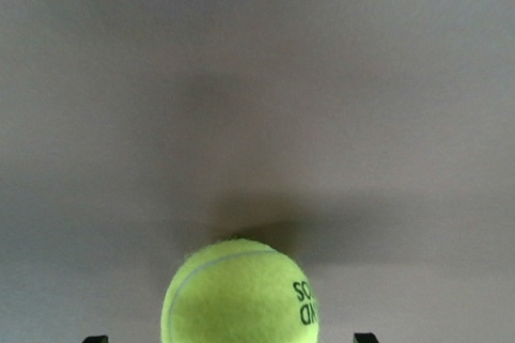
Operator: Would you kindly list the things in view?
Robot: Tennis ball, plain greyish surface, two dark gripper tips
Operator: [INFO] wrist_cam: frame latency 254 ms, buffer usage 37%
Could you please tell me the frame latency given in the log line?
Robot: The frame latency is 254 ms.
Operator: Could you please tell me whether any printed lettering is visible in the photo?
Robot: Yes, some dark lettering is visible.
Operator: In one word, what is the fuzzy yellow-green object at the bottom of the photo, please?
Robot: Ball
